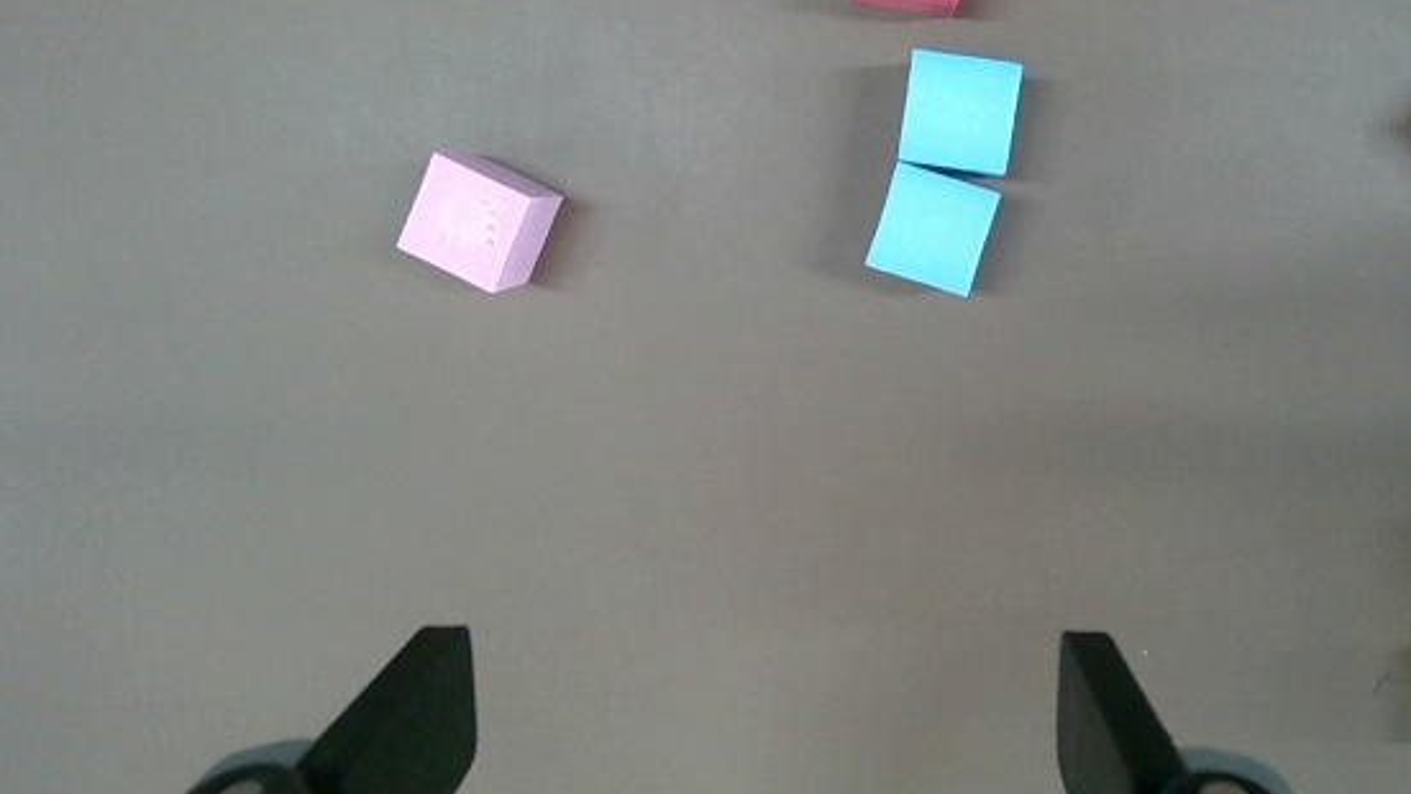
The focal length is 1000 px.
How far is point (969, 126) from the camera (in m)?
0.541
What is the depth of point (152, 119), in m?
0.627
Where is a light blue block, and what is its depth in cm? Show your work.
Position in the image: (935, 218)
Endpoints: (881, 212), (983, 245)
Size in pixels = √((983 − 881)² + (245 − 212)²) = 107 px
Actual size ≈ 5.9 cm
Depth = focal length × actual size ÷ size in pixels = 1000 × 5.9 ÷ 107 = 55.1 cm
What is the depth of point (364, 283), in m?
0.633
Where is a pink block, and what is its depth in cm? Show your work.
Position in the image: (480, 218)
Endpoints: (418, 193), (541, 250)
Size in pixels = √((541 − 418)² + (250 − 193)²) = 136 px
Actual size ≈ 7.6 cm
Depth = focal length × actual size ÷ size in pixels = 1000 × 7.6 ÷ 136 = 55.9 cm
